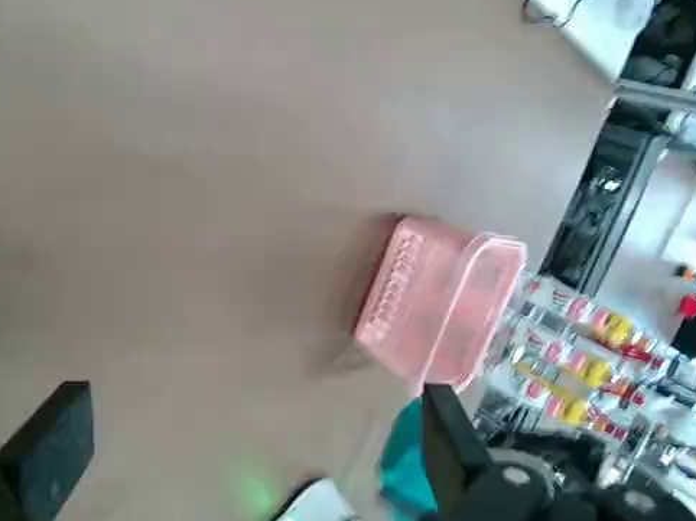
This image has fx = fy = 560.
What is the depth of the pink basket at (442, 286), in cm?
85.4
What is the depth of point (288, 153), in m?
0.68
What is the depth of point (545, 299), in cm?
122.1
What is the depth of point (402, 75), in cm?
77.9
